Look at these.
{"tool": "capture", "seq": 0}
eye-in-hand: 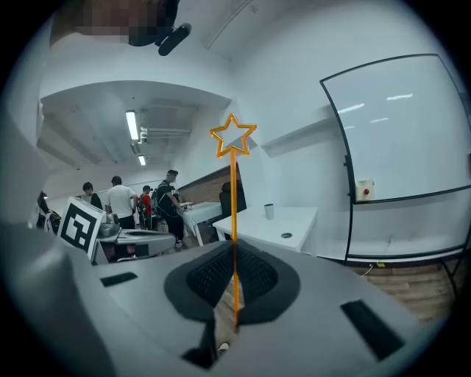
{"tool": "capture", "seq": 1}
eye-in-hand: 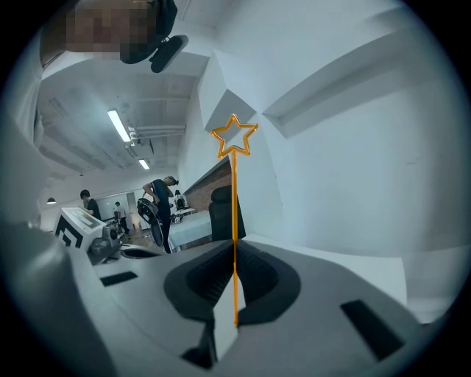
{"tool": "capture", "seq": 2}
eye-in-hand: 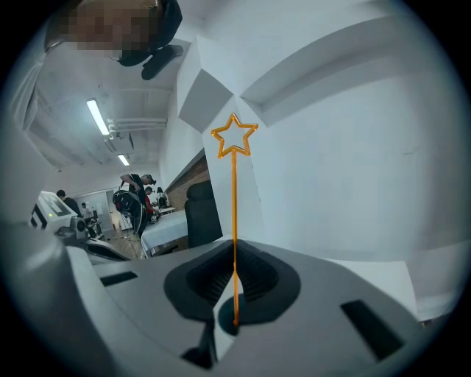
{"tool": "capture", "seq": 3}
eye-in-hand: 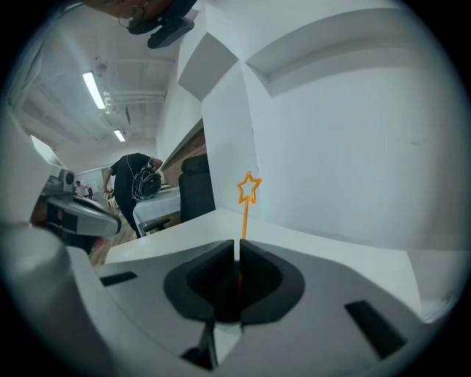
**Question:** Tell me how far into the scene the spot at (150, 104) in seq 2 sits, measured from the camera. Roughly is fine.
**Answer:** about 164 centimeters

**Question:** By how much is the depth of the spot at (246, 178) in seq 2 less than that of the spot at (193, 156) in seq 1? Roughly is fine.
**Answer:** 152 centimeters

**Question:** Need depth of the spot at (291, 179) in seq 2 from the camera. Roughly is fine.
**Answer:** about 51 centimeters

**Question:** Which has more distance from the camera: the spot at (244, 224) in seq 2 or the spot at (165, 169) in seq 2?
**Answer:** the spot at (165, 169) in seq 2

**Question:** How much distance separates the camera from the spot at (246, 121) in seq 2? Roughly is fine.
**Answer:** about 46 centimeters

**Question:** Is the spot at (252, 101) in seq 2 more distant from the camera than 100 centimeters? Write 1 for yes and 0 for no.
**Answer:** 0

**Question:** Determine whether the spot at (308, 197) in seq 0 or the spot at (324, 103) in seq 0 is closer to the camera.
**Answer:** the spot at (324, 103) in seq 0

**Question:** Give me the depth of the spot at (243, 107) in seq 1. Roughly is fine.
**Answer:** about 54 centimeters

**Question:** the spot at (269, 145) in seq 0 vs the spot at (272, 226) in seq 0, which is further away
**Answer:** the spot at (269, 145) in seq 0

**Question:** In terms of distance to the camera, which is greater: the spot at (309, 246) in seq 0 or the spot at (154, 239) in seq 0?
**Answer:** the spot at (309, 246) in seq 0

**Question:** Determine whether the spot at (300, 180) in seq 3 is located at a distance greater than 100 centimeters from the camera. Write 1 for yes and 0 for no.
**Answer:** 0

